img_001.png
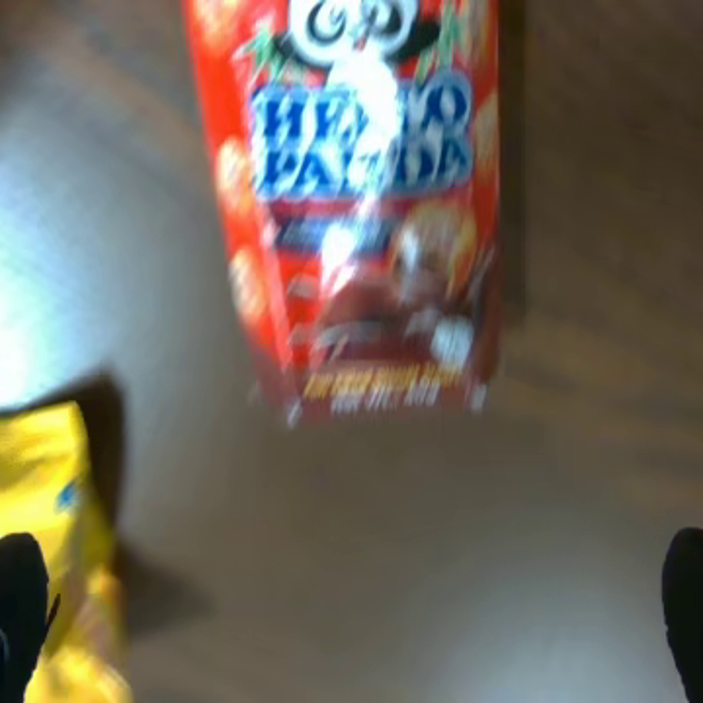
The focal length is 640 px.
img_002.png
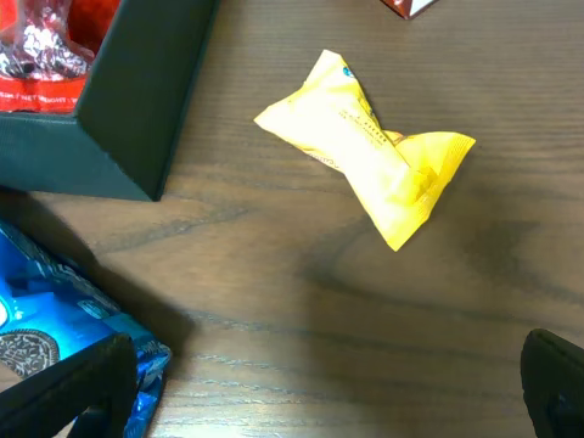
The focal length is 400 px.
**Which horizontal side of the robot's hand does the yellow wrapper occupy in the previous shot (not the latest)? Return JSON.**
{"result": "left"}

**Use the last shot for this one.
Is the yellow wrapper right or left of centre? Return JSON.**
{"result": "right"}

